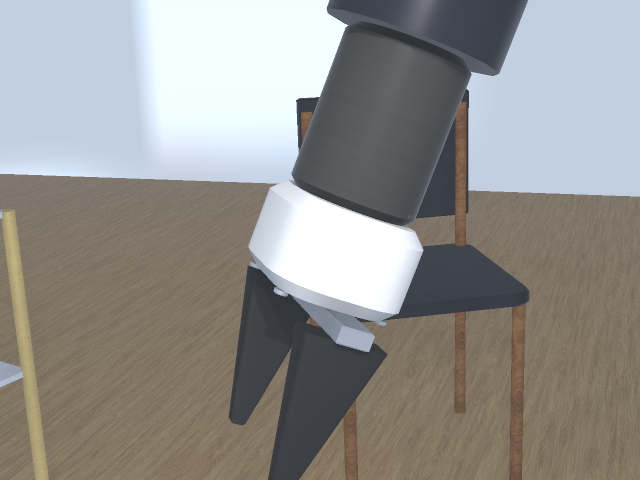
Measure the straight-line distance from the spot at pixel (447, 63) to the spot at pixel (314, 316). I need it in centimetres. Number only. 9.2
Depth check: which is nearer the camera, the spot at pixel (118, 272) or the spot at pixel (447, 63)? spot at pixel (447, 63)
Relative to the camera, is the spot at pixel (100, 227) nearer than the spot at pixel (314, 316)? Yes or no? No.
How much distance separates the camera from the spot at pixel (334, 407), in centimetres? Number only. 30.4
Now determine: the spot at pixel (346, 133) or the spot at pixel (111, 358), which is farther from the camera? spot at pixel (111, 358)
